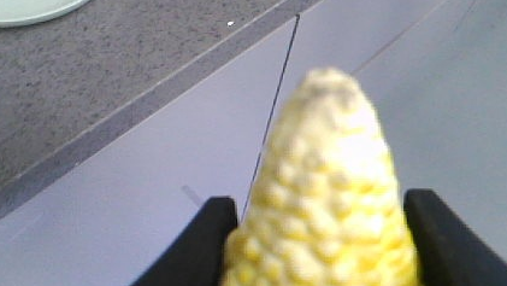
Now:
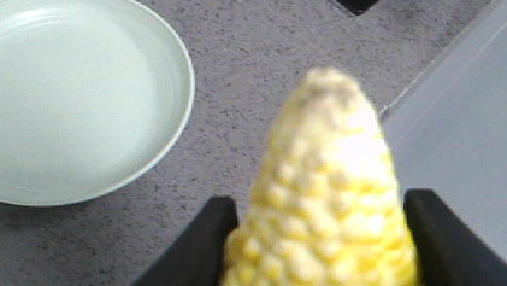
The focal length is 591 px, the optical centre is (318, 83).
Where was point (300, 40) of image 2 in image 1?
out of view
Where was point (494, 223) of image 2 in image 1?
[459, 178]
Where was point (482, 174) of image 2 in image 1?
[451, 133]
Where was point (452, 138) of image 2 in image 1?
[425, 98]
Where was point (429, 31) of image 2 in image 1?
out of view
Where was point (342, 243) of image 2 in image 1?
moved
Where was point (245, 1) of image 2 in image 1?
out of view
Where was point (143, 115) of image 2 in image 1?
out of view
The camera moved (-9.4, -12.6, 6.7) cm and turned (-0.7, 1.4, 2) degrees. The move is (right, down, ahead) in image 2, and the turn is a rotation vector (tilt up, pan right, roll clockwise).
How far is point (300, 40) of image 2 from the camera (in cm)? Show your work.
Same point in image 1: out of view, so can't triangulate
Depth by eye ~ 54.6 cm
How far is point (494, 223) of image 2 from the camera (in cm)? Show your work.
Same point in image 1: (459, 178)
Lens distortion: small
With the camera's turn undone = (459, 178) rotated by (0.7, -1.4, -2) degrees = (447, 165)
Parallax in y = 165 - 223 = -58 px
Pixels from centre = 165 - 83 = 82 px
Depth = (focal length * move down - pixels from centre * move ahead) / parallax = (591 * (-12.6) - 82 * 6.7) / (-58) = (-7446.6 - 549.4) / (-58) = -7996 / (-58) = 137.9 cm
